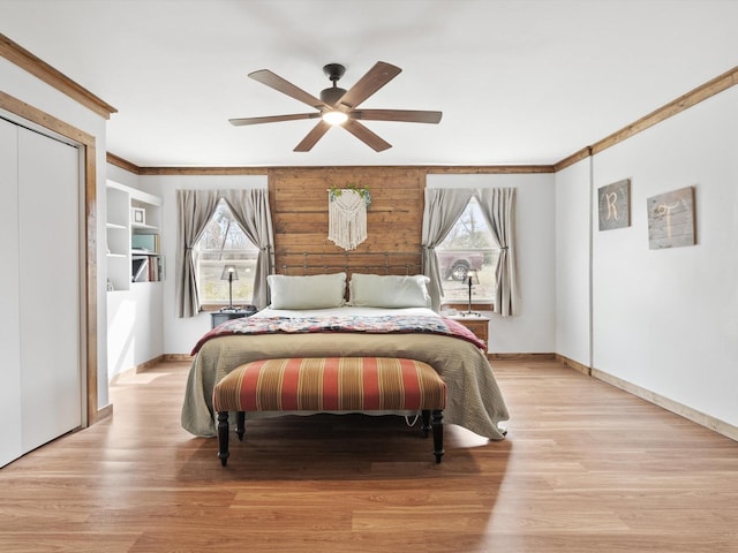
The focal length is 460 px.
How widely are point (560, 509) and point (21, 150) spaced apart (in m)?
3.65

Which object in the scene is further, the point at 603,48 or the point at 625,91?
the point at 625,91

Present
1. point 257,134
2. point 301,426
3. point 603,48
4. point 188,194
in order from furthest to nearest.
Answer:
point 188,194
point 257,134
point 301,426
point 603,48

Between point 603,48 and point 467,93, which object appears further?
point 467,93

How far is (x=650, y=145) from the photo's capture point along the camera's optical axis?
3889 mm

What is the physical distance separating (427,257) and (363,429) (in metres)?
2.74

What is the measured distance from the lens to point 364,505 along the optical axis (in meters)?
2.22

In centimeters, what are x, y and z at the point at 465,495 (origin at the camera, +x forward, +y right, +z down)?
(230, 48, 110)

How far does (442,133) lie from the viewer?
170 inches

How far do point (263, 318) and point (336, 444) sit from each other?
50.5 inches

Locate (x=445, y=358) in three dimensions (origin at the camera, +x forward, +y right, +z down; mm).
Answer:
(2973, 498, 535)

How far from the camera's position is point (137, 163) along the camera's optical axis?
17.9 feet

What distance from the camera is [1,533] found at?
1992 millimetres

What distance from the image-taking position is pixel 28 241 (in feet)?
9.43

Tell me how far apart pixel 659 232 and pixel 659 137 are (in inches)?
30.8

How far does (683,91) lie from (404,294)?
288 cm

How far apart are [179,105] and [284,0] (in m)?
1.72

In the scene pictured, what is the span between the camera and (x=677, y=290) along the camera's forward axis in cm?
358

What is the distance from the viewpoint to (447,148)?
4836 millimetres

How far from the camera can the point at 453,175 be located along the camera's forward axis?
5691mm

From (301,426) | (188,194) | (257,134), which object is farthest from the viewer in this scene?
(188,194)

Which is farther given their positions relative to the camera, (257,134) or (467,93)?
(257,134)

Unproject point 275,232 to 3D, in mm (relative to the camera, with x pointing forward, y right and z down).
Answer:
(5641, -1157, -547)
